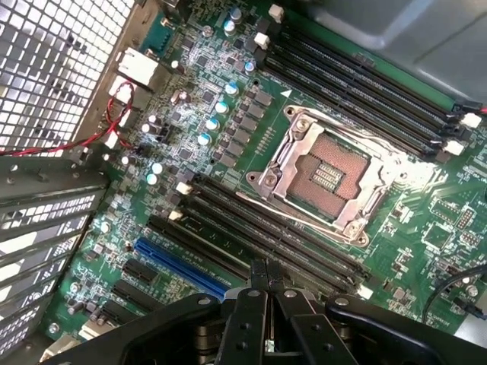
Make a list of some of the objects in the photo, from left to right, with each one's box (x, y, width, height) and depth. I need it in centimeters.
- green computer motherboard: [42, 0, 445, 339]; 21.5 cm
- black memory slot: [101, 300, 38, 25]; 23.5 cm
- black memory slot: [111, 279, 52, 34]; 23.3 cm
- black memory slot: [122, 258, 36, 26]; 22.9 cm
- blue expansion slot: [134, 237, 95, 64]; 22.7 cm
- black memory slot: [147, 215, 103, 65]; 22.3 cm
- black memory slot: [183, 208, 154, 89]; 22.8 cm
- black memory slot: [186, 196, 170, 97]; 22.8 cm
- black memory slot: [193, 176, 177, 102]; 22.4 cm
- black memory slot: [199, 190, 156, 92]; 22.5 cm
- black memory slot: [265, 56, 170, 101]; 20.8 cm
- black memory slot: [272, 52, 171, 92]; 21.1 cm
- black memory slot: [272, 40, 173, 94]; 20.7 cm
- black memory slot: [282, 27, 165, 93]; 20.7 cm
- black cable: [422, 264, 65, 59]; 18.8 cm

